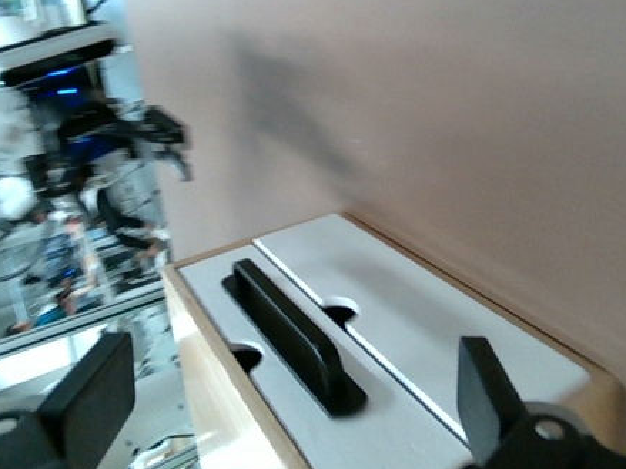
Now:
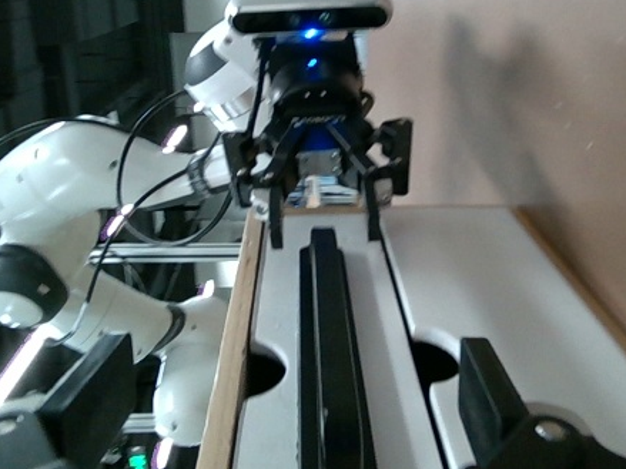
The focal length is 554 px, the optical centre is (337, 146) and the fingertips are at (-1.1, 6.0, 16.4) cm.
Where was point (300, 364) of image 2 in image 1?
[270, 342]
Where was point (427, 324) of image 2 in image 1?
[328, 295]
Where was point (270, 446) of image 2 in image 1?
[280, 386]
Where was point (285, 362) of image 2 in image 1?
[258, 347]
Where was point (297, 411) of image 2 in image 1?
[284, 365]
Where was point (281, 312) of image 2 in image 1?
[235, 322]
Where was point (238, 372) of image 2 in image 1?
[235, 361]
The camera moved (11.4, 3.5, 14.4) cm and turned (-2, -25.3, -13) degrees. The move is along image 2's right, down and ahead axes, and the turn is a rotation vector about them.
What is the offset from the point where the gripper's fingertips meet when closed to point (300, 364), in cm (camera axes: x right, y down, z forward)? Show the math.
Same point in image 1: (270, 342)
Lens distortion: small
With the camera's turn undone = (270, 342) rotated by (2, 25.3, 13) degrees = (476, 334)
Parallax in x = 476 - 300 = 176 px
Pixels from centre = 476 - 337 = 139 px
Depth = (focal length * move right - pixels from centre * move ahead) / parallax = (554 * 11.4 - 139 * 14.4) / 176 = (6315.6 - 2001.6) / 176 = 4314 / 176 = 24.5 cm
Right of the camera = (x - centre x) * depth / focal length = (300 - 337) * 24.5 / 554 = -1.6 cm
Down from the camera = (y - centre y) * depth / focal length = (364 - 146) * 24.5 / 554 = 9.6 cm
From the fingertips = (right, down, depth) - fingertips = (-1.6, 9.6, 24.5) - (-1.1, 6.0, 16.4) = (-0.5, 3.6, 8.1) cm
Is that point where the fingertips would close? no
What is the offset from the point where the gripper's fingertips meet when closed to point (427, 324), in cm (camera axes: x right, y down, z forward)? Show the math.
Same point in image 1: (328, 295)
Lens distortion: small
With the camera's turn undone = (328, 295) rotated by (2, 25.3, 13) degrees = (549, 309)
Parallax in x = 549 - 427 = 122 px
Pixels from centre = 549 - 337 = 212 px
Depth = (focal length * move right - pixels from centre * move ahead) / parallax = (554 * 11.4 - 212 * 14.4) / 122 = (6315.6 - 3052.8) / 122 = 3262.8 / 122 = 26.7 cm
Right of the camera = (x - centre x) * depth / focal length = (427 - 337) * 26.7 / 554 = 4.3 cm
Down from the camera = (y - centre y) * depth / focal length = (324 - 146) * 26.7 / 554 = 8.6 cm
From the fingertips = (right, down, depth) - fingertips = (4.3, 8.6, 26.7) - (-1.1, 6.0, 16.4) = (5.4, 2.6, 10.3) cm
Is that point where the fingertips would close? no
